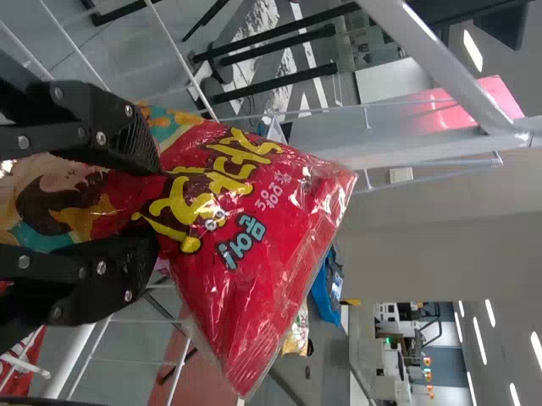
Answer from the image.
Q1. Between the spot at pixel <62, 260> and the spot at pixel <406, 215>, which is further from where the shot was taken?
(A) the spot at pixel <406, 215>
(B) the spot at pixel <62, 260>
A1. (A)

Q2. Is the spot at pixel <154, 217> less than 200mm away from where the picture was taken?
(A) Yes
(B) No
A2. (A)

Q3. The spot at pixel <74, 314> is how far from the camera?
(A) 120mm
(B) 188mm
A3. (A)

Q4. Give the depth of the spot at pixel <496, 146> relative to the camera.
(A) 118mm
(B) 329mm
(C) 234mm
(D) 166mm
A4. (C)

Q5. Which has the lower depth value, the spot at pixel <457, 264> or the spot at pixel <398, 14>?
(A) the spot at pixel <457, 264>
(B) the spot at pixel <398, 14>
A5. (B)

